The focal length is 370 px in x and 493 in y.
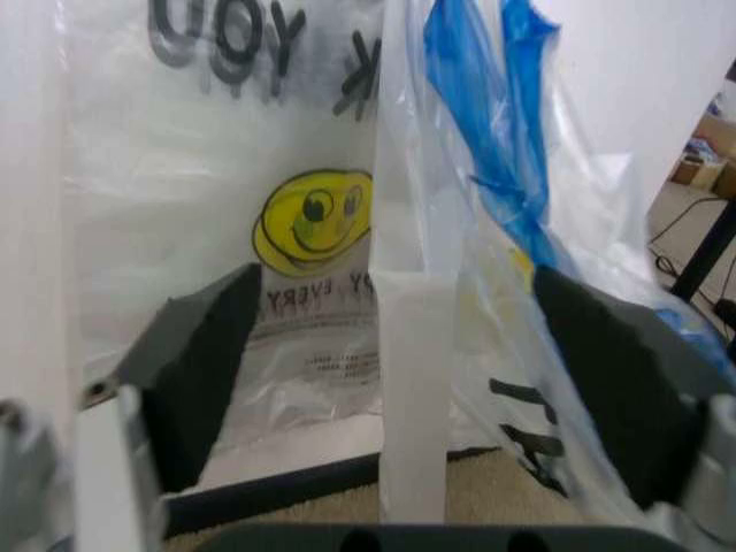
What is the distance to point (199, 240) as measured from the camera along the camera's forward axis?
24.2 cm

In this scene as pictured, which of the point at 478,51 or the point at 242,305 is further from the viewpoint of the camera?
the point at 478,51

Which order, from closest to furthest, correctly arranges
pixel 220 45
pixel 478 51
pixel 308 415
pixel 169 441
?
pixel 169 441 < pixel 478 51 < pixel 220 45 < pixel 308 415

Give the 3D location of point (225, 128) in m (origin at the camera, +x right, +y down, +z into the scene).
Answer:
(-0.084, -0.067, 0.225)

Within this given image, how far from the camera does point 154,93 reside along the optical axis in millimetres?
205

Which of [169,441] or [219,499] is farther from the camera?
[219,499]

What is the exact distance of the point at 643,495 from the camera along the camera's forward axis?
83 millimetres

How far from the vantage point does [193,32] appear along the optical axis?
202 millimetres

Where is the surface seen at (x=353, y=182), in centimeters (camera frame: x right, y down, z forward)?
(-0.9, -5.3, 28.2)

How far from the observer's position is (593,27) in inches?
14.18

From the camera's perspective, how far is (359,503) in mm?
543

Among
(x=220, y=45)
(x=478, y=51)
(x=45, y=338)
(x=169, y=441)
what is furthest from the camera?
(x=45, y=338)

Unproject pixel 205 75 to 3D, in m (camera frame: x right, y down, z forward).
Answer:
(-0.091, -0.085, 0.211)

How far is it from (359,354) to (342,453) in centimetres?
19.8

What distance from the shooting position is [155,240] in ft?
0.76

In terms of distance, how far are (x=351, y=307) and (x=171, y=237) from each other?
0.521ft

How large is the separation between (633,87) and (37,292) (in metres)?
0.58

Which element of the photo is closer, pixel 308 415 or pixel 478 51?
pixel 478 51

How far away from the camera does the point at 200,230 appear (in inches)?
9.46

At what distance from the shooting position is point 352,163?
10.82 inches

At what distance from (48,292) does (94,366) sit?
0.06m

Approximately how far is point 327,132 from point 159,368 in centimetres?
19.9
